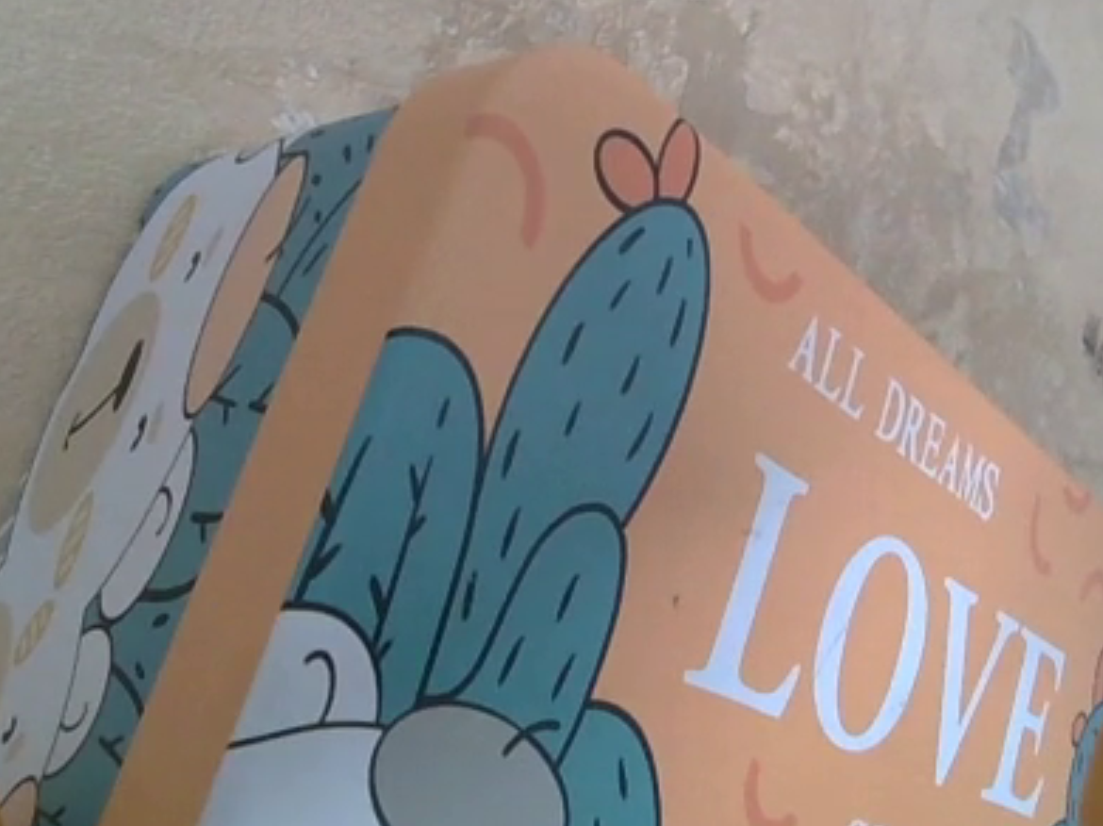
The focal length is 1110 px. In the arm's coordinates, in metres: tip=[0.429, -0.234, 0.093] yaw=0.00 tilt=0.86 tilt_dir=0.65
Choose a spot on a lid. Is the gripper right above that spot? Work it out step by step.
Lid: at (756, 632)
Where the gripper would land: (525, 770)
Error right in the image ~ 0.031 m
Error up in the image ~ 0.007 m
Image right, in the arm's axes = (cos(yaw), sin(yaw)) = (cos(0.00), sin(0.00)) = (1.000, 0.000)
Image up, in the arm's axes = (-sin(yaw), cos(yaw)) = (0.000, 1.000)
Move = error right * image right + error up * image up = 0.031 * (1.000, 0.000) + 0.007 * (0.000, 1.000) = (0.031, 0.007) m
Target = tip + move = (0.429, -0.234) + (0.031, 0.007) = (0.460, -0.227) m
Length of the move = sqrt(0.031**2 + 0.007**2) = 0.032 m
Lined up (within 0.02 m)? 0.032 >= 0.02, so no
